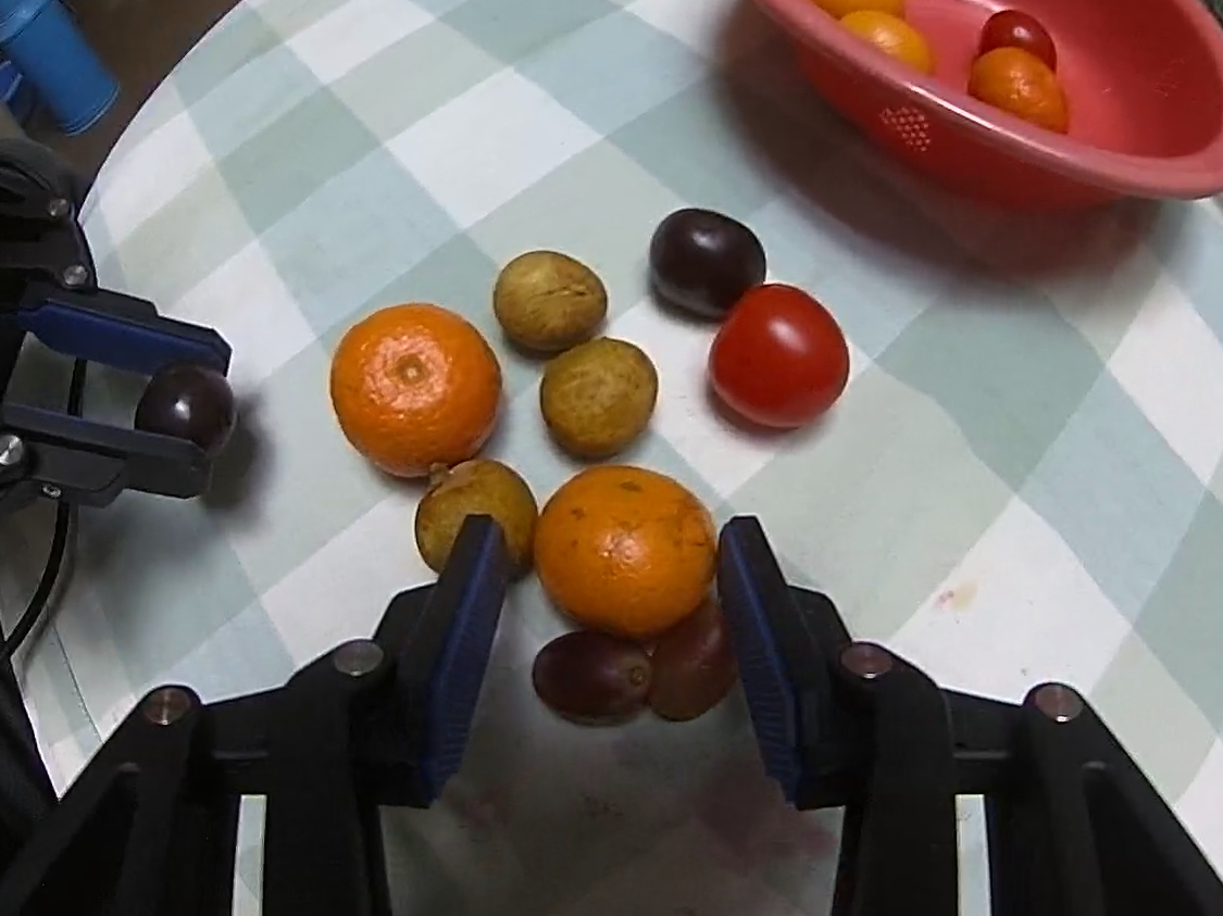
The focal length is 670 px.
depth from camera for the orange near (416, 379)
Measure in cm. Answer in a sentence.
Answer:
The distance from the camera to the orange near (416, 379) is 13.7 centimeters.
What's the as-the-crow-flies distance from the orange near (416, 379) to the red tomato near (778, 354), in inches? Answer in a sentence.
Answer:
Measured point to point, the orange near (416, 379) and the red tomato near (778, 354) are 3.0 inches apart.
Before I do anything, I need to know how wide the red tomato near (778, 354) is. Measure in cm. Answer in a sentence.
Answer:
The real width of the red tomato near (778, 354) is roughly 3.0 centimeters.
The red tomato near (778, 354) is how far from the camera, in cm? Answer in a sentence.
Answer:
Along the camera's viewing axis, the red tomato near (778, 354) is 14.0 centimeters out.
